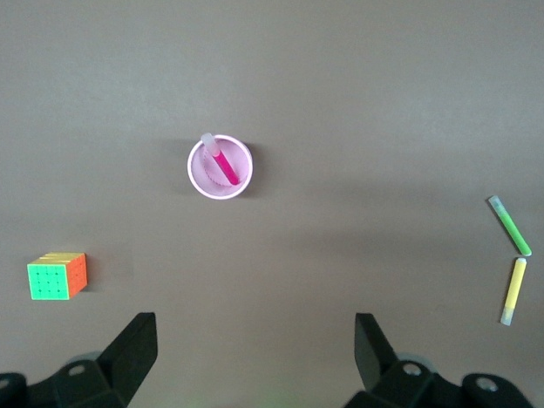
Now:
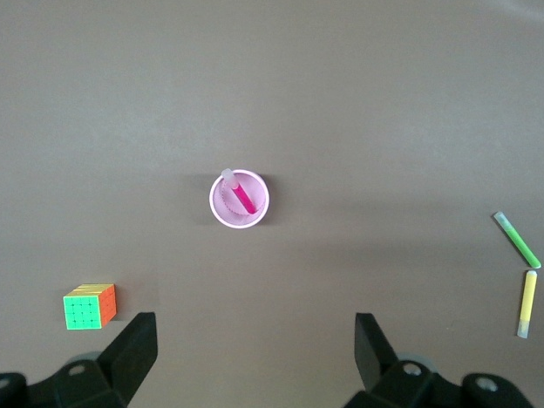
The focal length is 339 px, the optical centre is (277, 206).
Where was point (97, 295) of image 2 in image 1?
[65, 264]
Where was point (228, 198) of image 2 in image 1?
[210, 166]
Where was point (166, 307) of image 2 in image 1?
[141, 281]
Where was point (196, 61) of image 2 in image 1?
[179, 12]
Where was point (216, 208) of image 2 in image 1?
[195, 176]
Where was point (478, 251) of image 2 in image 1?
[469, 236]
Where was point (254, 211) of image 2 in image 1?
[237, 182]
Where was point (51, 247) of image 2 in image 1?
[15, 211]
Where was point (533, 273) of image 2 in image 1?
[523, 260]
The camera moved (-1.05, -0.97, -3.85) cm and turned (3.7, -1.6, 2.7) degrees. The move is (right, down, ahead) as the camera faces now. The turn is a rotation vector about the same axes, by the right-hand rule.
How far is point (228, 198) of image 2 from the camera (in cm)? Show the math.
In image 1: (210, 166)
Lens distortion: small
Corrected for the turn = (210, 166) rotated by (-3.7, 1.6, -2.7) degrees = (219, 191)
Shift in x = 219 - 228 = -9 px, too small to triangulate
Depth by eye ≈ 60.3 cm
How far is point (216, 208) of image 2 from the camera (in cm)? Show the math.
In image 1: (195, 176)
Lens distortion: small
Corrected for the turn = (195, 176) rotated by (-3.7, 1.6, -2.7) degrees = (204, 202)
Shift in x = 204 - 216 = -12 px
Pixels from centre = 204 - 277 = -73 px
Depth = (focal length · move right - pixels from centre · move ahead) / shift = (339 · (-1.05) - (-73) · (-3.85)) / (-12) = (-355.95 - 281.05) / (-12) = -637 / (-12) = 53.1 cm
